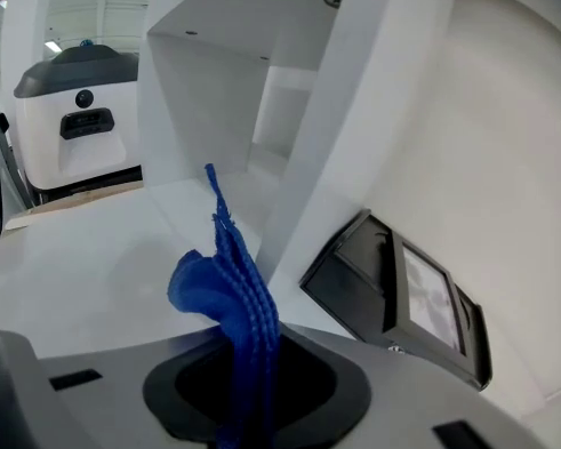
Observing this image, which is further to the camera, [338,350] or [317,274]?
[317,274]

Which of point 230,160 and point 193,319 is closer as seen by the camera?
point 193,319

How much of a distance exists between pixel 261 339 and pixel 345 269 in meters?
0.105

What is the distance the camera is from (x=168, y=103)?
0.649ft

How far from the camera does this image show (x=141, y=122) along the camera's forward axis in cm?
18.9

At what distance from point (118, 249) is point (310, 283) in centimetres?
22.8

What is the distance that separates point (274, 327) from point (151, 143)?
11.82 inches

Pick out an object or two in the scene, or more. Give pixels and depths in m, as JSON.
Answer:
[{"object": "cloth", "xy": [234, 282], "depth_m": 0.091}]

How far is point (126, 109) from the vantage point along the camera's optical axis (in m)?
0.372

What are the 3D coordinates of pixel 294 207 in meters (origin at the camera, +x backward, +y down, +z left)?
(-0.092, -0.009, -0.007)

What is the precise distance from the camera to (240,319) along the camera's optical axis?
0.274 ft

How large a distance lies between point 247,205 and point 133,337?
22.9 cm

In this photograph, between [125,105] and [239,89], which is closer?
[239,89]

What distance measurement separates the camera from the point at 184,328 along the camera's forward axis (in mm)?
123

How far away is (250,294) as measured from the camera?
89mm

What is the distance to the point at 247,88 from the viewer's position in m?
0.275

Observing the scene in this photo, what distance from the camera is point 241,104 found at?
289 mm

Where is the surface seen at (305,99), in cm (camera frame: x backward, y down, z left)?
(-30.0, -24.0, -5.2)
